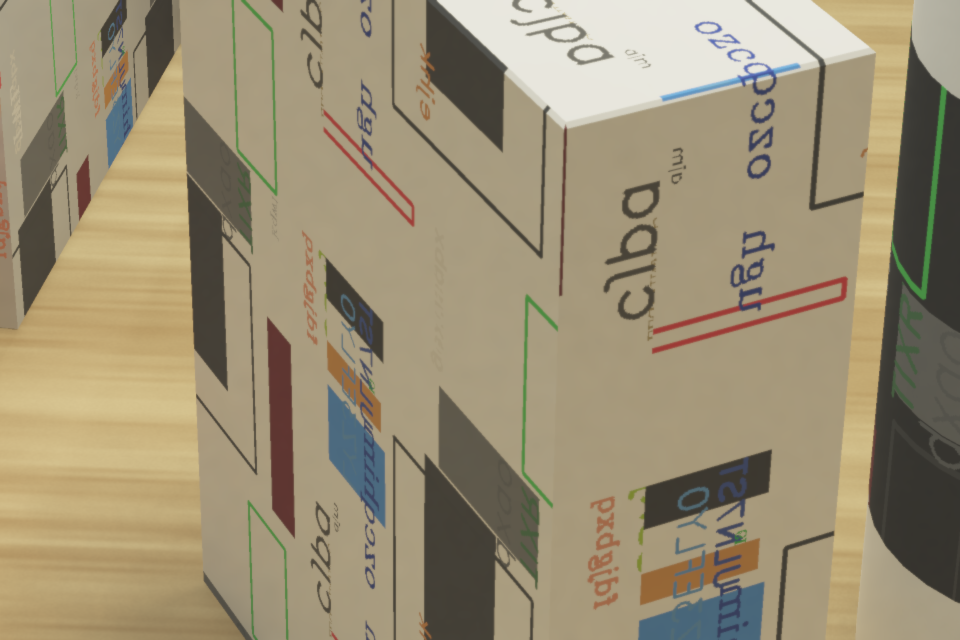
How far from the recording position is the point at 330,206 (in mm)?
638

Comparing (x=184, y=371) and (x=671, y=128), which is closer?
(x=671, y=128)

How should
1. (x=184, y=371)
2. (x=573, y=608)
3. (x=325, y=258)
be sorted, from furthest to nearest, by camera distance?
(x=184, y=371) > (x=325, y=258) > (x=573, y=608)

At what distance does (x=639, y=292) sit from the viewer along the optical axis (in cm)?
56.1

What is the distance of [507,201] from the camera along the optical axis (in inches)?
22.15

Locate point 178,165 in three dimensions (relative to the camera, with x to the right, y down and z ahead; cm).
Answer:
(-8.4, -4.3, 92.9)

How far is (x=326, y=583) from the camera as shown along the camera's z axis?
2.272ft

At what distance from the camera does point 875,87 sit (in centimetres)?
97.1

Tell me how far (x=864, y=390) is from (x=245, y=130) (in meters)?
0.228

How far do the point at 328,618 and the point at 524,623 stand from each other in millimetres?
104

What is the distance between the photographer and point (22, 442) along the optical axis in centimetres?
81.6

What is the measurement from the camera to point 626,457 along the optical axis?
579 millimetres

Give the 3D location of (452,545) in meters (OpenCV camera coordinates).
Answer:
(-0.005, 0.042, 0.623)

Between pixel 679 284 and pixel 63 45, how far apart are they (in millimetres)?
341

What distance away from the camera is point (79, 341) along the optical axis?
85.4 cm

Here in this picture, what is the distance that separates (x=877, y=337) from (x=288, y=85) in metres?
0.263

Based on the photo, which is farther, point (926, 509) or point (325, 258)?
point (926, 509)

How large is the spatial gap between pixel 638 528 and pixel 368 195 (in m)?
0.083

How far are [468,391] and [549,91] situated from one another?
75 millimetres

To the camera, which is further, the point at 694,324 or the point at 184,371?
the point at 184,371

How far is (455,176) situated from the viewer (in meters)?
0.580

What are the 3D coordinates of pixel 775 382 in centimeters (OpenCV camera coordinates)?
(5.2, 1.1, 58.7)

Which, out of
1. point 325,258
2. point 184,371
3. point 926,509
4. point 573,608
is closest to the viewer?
point 573,608
